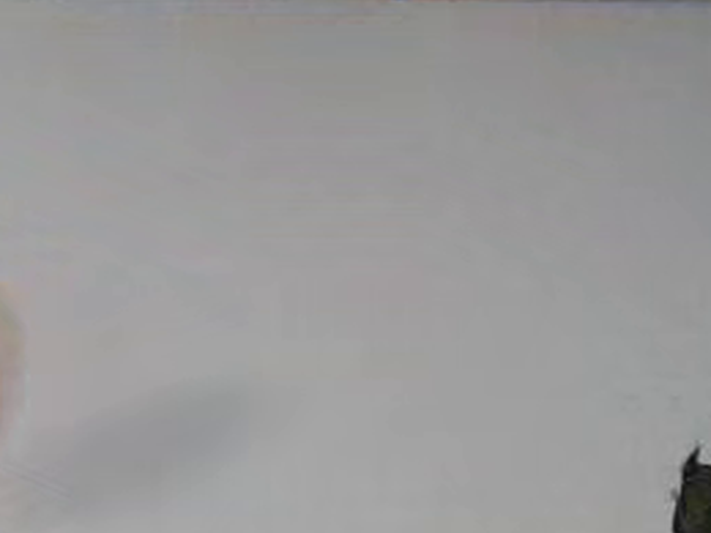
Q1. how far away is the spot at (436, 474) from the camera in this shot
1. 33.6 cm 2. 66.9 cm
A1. 1

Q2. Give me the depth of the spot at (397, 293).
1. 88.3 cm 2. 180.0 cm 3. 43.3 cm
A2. 3

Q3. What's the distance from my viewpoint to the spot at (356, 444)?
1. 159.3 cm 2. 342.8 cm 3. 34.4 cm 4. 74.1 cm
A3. 3

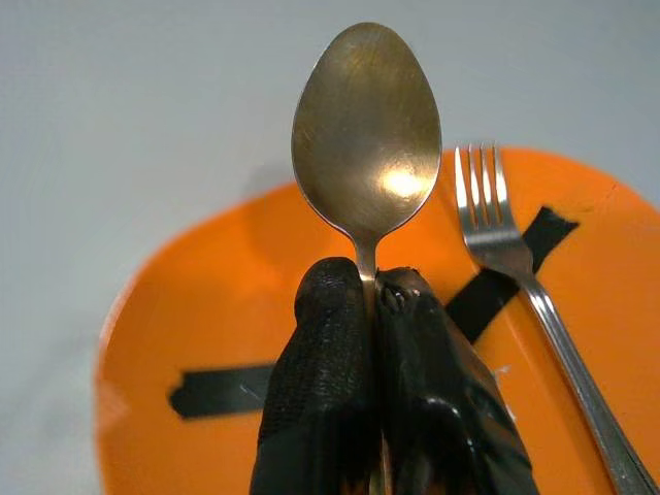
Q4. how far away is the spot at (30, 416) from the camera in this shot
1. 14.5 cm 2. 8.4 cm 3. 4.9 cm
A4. 1

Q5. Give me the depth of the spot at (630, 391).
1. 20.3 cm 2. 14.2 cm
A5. 2

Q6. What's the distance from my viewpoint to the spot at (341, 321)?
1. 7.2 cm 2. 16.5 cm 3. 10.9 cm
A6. 1

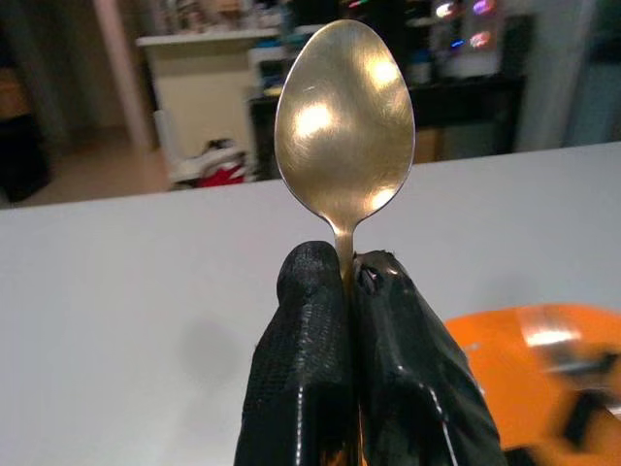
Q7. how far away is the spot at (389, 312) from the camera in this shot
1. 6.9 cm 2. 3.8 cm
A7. 1

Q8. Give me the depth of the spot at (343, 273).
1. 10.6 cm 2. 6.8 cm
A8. 1

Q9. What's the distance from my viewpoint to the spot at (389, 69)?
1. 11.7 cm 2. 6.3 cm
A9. 1

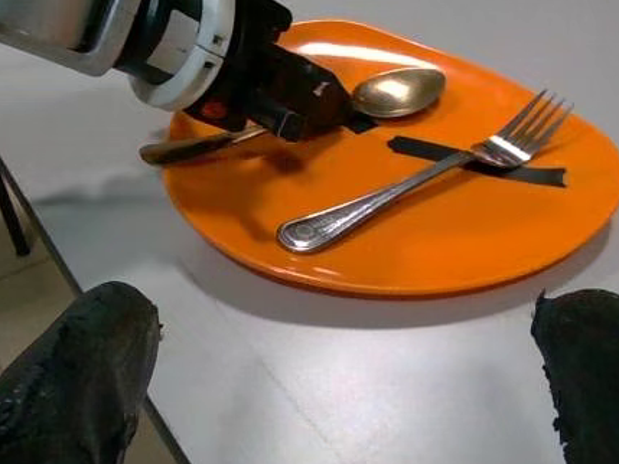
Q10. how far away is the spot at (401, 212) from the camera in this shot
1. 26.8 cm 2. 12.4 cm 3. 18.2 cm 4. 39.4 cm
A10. 1

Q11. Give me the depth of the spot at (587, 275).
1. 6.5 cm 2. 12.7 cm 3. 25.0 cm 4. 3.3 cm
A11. 3

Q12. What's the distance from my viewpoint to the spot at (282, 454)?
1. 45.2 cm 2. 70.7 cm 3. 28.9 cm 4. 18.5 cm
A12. 4

